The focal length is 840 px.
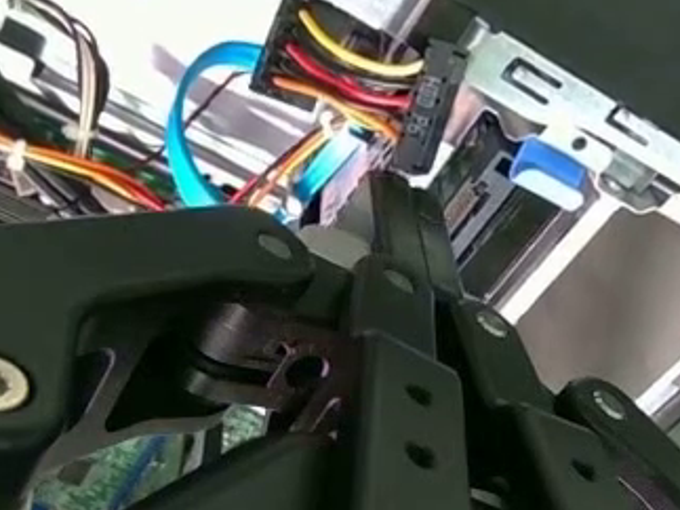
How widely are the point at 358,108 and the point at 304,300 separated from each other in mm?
60

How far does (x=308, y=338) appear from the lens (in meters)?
0.114

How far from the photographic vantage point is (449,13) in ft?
0.518

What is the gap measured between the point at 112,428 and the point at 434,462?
1.84 inches

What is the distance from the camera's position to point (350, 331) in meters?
0.107

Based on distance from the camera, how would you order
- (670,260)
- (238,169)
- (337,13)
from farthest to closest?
(238,169), (670,260), (337,13)

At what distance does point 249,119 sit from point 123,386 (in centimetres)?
25.9

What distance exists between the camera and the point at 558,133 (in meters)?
0.182

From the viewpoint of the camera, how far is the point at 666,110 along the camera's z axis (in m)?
0.163

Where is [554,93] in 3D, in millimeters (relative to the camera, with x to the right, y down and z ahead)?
(43, -32, 167)

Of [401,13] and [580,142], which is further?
[580,142]

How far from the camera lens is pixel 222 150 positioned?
36.0 centimetres

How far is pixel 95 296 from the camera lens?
87mm

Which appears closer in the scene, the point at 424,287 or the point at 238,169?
the point at 424,287

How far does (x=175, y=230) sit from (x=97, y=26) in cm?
25.3

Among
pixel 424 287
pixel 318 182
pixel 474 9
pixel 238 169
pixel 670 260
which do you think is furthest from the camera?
pixel 238 169

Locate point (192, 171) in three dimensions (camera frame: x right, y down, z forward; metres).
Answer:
(-0.031, -0.017, 0.176)

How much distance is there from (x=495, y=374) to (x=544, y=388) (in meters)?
0.011

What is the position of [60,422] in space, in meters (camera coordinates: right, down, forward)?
(-0.024, 0.015, 0.072)

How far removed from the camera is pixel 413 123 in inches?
6.01

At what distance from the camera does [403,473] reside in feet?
0.261

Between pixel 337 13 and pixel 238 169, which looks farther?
pixel 238 169
